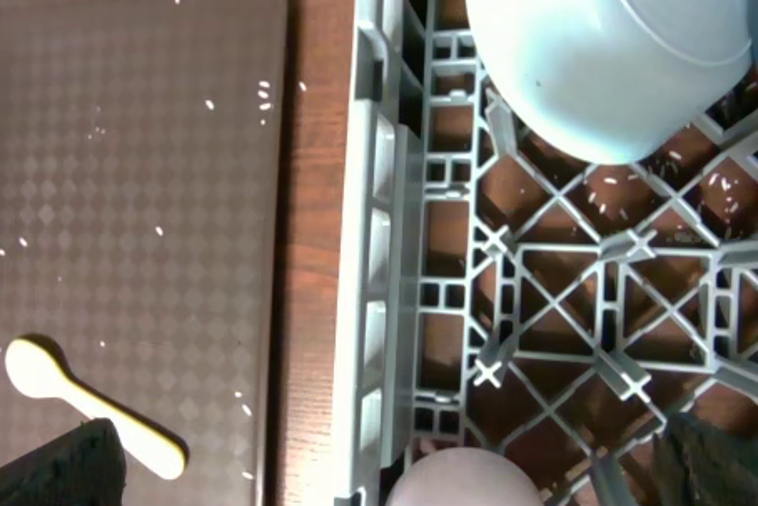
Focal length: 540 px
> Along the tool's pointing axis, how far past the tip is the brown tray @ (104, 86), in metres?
approx. 0.316 metres
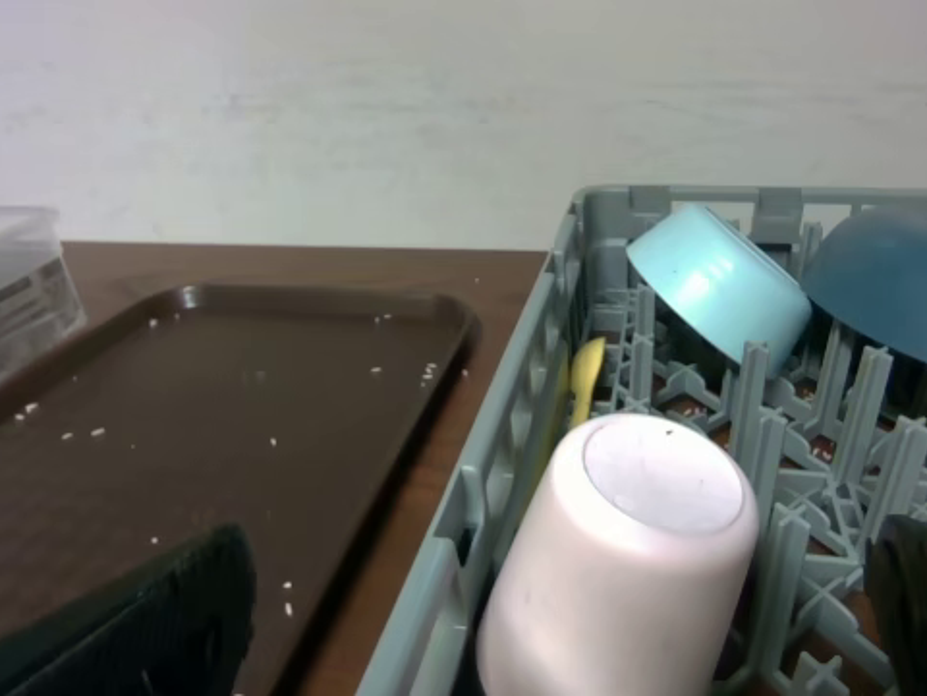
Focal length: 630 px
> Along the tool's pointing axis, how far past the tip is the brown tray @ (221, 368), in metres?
approx. 0.338 metres
